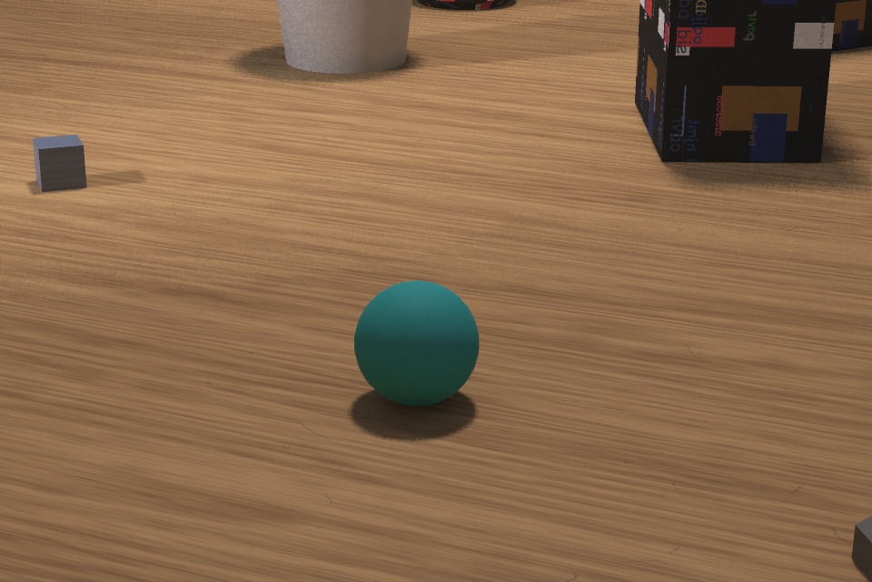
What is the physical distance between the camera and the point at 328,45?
0.76m

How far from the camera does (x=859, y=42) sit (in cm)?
83.1

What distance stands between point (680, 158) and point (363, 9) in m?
0.20

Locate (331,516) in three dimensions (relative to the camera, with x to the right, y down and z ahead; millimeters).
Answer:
(-24, 51, 354)

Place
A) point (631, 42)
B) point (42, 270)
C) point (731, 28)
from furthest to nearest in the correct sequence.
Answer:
point (631, 42), point (731, 28), point (42, 270)

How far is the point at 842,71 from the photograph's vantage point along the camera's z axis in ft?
2.56

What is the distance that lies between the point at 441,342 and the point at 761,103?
0.27m

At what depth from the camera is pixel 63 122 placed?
0.68 meters

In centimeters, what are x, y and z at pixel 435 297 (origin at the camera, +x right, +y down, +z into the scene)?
(0.0, 0.2, 39.6)

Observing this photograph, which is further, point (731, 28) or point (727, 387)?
point (731, 28)

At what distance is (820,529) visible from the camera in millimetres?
349

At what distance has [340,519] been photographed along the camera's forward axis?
1.155ft

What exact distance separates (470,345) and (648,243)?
5.98 inches

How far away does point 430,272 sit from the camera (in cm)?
50.4

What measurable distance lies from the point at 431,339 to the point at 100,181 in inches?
9.78

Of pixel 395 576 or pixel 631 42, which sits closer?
pixel 395 576

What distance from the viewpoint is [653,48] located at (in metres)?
0.65

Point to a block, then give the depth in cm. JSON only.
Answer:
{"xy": [59, 163], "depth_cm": 58.2}
